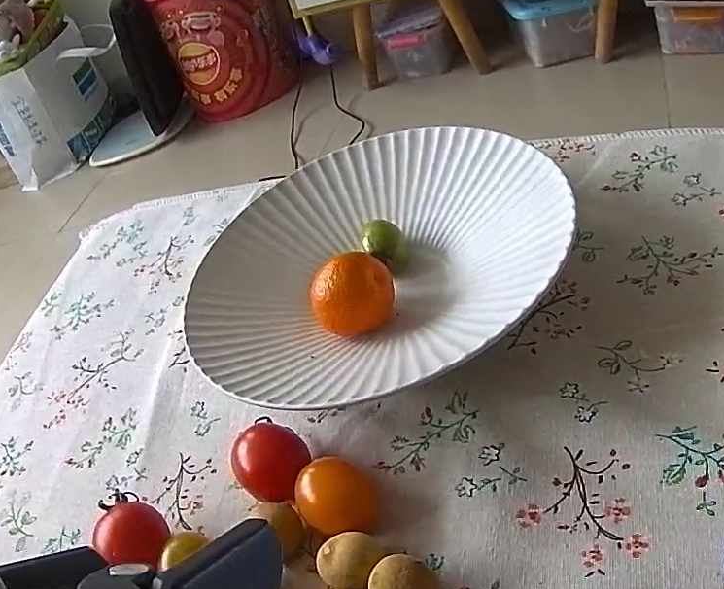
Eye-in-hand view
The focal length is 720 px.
The distance separating the surface at (647, 209) and the surface at (53, 311) is roughly 0.42 meters.
The distance between the camera and the surface at (164, 191) comes out to 1.35 meters.
The nearer to the camera, of the surface at (210, 134) and the surface at (53, 311), is the surface at (53, 311).
